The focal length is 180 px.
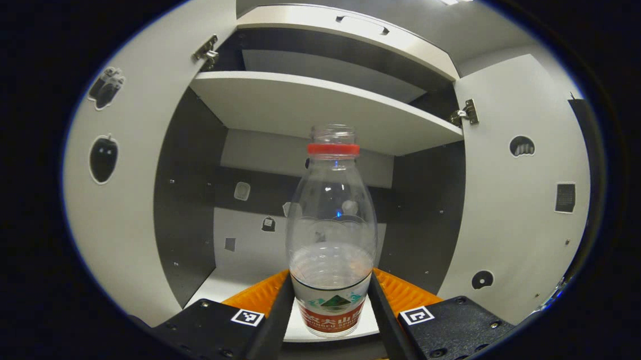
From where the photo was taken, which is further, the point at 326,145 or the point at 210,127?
the point at 210,127

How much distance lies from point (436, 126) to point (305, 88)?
0.224 meters

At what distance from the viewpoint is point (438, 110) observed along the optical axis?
32.0 cm

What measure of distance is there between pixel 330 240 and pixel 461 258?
11.74 inches

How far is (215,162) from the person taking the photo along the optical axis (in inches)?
14.57

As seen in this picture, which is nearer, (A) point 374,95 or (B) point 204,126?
(A) point 374,95

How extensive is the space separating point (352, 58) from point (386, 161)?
336 millimetres

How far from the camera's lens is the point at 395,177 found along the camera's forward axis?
0.497 meters

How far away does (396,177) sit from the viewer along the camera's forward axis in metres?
0.490

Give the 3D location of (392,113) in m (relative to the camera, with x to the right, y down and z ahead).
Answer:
(0.109, -0.118, 0.245)

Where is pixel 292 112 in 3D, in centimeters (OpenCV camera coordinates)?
(-5.0, -13.3, 29.2)

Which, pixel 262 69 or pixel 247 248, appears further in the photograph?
pixel 247 248

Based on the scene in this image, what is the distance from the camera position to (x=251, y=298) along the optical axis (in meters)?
0.082

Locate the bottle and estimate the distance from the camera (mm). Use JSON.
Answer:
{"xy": [332, 241], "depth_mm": 86}

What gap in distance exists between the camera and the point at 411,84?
32.9 cm

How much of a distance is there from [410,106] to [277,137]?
316 millimetres

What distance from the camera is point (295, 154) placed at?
44.4cm

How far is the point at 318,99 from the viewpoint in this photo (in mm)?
236
